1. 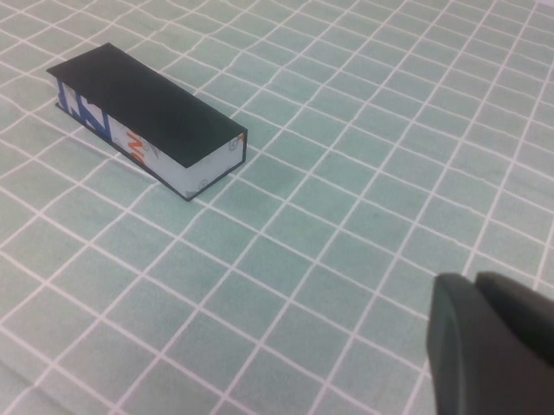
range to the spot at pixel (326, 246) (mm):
402
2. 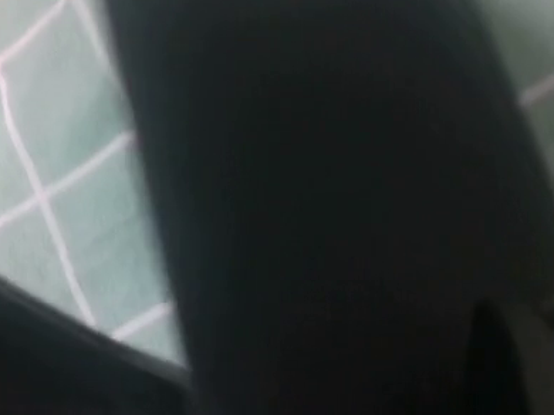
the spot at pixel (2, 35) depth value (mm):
277
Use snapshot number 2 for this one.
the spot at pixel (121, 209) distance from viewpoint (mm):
248
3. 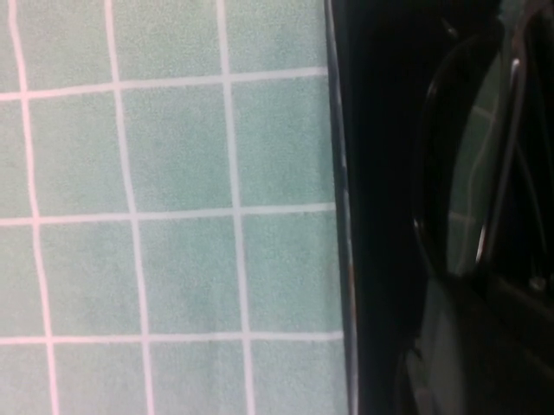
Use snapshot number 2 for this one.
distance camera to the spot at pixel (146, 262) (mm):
242
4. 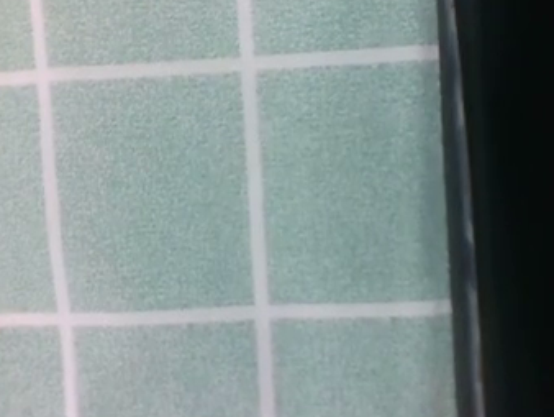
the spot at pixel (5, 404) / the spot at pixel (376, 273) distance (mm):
84
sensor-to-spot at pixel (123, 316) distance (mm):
210
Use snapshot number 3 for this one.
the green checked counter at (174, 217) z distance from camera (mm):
209
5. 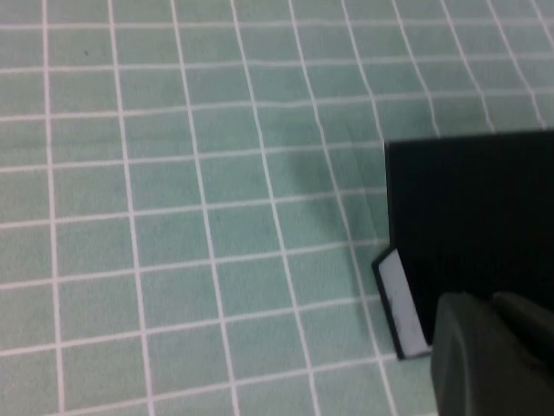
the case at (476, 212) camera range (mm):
326
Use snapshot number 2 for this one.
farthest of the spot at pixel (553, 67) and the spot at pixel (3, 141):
spot at pixel (3, 141)
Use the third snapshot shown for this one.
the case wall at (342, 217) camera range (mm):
202
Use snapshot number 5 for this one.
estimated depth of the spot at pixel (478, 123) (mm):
427
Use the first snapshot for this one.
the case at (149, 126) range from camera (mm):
418
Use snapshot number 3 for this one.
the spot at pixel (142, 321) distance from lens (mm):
215
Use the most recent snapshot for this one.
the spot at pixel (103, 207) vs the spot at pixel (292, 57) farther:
spot at pixel (292, 57)
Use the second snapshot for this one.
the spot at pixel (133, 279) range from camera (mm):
243
